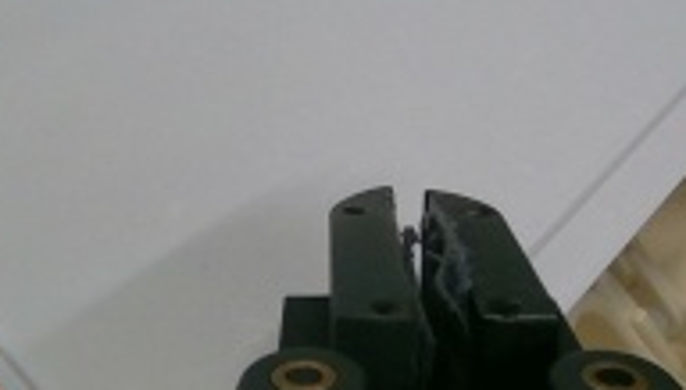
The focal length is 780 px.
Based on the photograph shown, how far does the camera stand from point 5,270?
116mm

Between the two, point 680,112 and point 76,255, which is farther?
point 680,112

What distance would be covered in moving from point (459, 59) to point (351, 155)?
1.24 inches

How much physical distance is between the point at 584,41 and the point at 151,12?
0.275 ft

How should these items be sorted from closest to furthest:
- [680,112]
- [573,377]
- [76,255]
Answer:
[573,377] < [76,255] < [680,112]

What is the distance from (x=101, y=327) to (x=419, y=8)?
86 mm

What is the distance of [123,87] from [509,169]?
0.069m

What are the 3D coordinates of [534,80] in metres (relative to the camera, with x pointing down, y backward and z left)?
(-0.022, -0.151, -0.037)

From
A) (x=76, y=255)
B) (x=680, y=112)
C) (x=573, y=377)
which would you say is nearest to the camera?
(x=573, y=377)

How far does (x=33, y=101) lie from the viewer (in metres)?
0.131

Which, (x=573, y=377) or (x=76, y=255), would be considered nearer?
(x=573, y=377)

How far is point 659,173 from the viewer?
13.9 centimetres

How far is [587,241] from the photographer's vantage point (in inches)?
4.69

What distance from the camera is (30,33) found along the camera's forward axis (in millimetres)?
136

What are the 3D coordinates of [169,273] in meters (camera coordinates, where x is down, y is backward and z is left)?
(0.012, -0.116, 0.026)

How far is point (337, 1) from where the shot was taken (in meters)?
0.153

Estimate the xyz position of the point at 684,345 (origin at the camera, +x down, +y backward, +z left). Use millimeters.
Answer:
(58, -297, -132)

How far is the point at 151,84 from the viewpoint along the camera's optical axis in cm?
13.7

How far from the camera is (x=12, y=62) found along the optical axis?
13.3cm

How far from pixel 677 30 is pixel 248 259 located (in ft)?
0.339

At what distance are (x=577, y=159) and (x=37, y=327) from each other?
96 mm

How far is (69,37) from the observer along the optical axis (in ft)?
0.452
